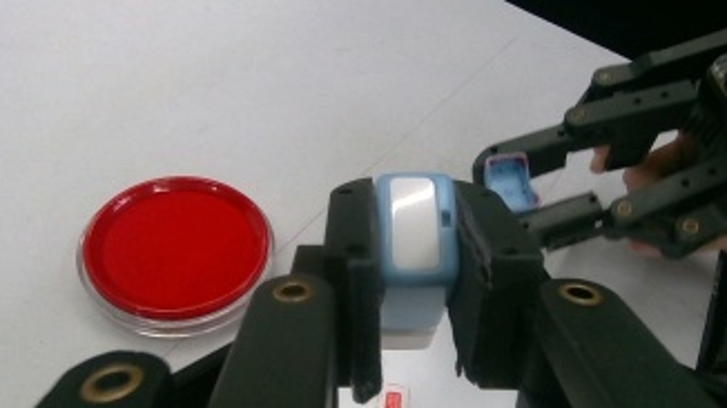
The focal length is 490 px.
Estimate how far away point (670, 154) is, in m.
0.21
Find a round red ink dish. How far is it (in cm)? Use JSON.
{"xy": [175, 250], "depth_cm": 20.7}
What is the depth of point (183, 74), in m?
0.29
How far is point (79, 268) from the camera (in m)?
0.19
